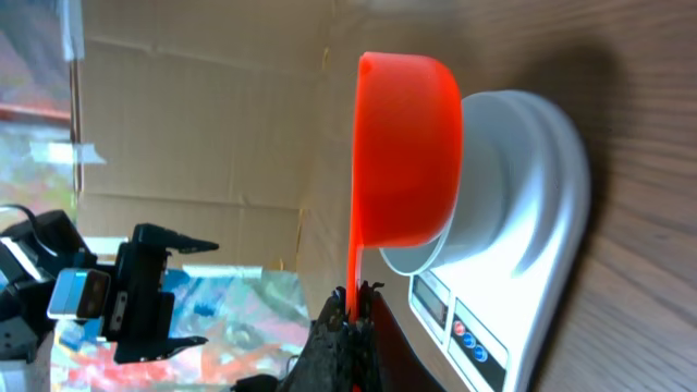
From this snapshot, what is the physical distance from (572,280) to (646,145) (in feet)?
0.281

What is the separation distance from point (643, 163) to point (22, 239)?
51.7 centimetres

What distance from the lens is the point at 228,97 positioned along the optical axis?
935 millimetres

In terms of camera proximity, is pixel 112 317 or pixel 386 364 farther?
pixel 112 317

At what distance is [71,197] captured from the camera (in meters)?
0.913

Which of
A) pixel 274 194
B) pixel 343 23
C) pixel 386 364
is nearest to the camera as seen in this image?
pixel 386 364

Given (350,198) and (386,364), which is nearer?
(386,364)

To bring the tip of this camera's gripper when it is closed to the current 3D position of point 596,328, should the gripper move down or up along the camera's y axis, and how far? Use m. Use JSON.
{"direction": "down", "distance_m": 0.040}

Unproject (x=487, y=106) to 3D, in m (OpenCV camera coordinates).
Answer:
(0.097, -0.060, 0.241)

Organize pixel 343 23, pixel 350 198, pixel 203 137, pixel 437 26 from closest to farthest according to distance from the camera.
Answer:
pixel 437 26
pixel 350 198
pixel 343 23
pixel 203 137

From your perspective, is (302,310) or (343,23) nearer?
(343,23)

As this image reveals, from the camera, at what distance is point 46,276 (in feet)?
1.224

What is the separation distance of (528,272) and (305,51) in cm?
88.3

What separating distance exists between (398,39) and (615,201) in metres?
0.384

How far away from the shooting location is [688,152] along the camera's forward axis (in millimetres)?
163

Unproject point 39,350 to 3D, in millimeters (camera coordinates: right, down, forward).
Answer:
(-338, 173, 388)

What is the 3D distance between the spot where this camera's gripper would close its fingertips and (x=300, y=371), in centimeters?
3.4

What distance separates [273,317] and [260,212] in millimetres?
373

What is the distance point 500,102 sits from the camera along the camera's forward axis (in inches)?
9.06

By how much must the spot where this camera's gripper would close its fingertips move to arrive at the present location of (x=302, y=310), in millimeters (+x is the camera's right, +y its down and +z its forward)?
(-144, 359, 1094)

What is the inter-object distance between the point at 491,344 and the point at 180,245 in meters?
0.320

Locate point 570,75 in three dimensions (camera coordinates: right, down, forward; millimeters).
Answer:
(145, -76, 226)

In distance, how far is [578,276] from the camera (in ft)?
0.684

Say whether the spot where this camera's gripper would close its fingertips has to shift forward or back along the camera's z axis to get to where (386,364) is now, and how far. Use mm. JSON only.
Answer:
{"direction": "back", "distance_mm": 34}

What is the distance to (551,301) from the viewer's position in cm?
20.9

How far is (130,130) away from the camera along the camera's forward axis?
0.901 m

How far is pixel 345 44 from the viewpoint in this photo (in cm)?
77.0
